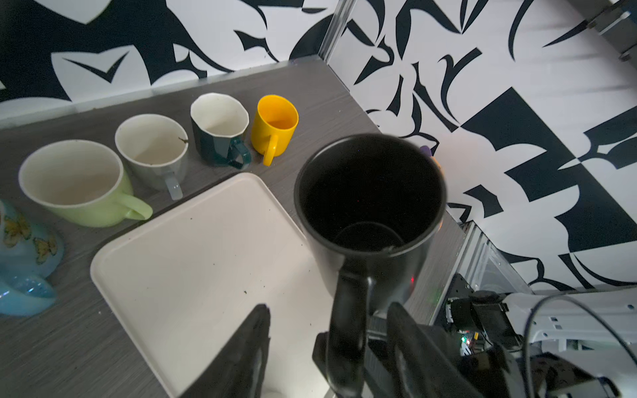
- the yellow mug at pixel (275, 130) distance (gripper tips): 36.5cm
